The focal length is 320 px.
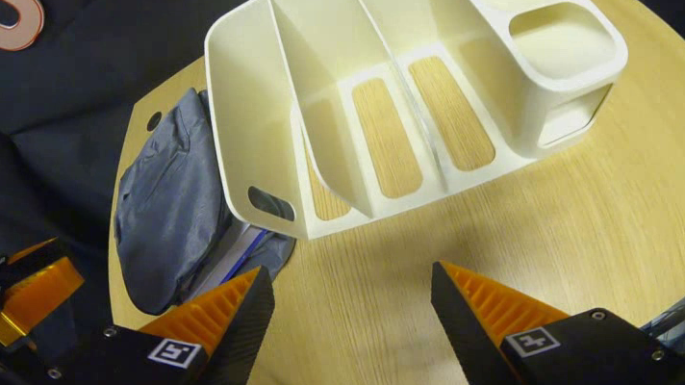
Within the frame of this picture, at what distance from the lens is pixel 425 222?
0.312 metres

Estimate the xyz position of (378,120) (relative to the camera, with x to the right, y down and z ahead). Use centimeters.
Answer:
(4.4, -9.7, 36.2)

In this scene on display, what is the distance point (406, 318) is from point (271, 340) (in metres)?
0.180

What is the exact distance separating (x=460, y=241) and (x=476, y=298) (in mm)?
191

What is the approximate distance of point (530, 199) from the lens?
0.267m

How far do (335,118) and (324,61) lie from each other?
0.289 feet

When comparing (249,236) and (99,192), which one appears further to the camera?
(99,192)

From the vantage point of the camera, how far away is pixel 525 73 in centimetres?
16.5

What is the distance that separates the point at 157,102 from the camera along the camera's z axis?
0.620 meters

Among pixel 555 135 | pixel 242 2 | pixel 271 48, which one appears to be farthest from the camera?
pixel 242 2

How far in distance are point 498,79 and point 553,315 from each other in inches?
8.60

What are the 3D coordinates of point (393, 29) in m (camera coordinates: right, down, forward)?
(0.063, -0.217, 0.315)

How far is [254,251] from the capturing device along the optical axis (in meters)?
0.362

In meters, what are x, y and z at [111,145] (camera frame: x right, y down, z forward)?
(-0.724, -0.134, 0.759)

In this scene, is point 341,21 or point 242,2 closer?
point 341,21

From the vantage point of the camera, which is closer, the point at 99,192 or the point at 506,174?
the point at 506,174

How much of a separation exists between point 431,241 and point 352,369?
194mm

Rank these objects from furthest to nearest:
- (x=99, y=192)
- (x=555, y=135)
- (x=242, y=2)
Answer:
(x=99, y=192) > (x=242, y=2) > (x=555, y=135)

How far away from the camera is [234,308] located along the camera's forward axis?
0.114m

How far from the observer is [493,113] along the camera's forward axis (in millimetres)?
287

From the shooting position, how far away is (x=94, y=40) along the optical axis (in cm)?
42.2

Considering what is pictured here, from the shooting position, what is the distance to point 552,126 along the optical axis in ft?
0.717

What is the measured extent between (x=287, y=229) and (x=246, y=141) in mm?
117
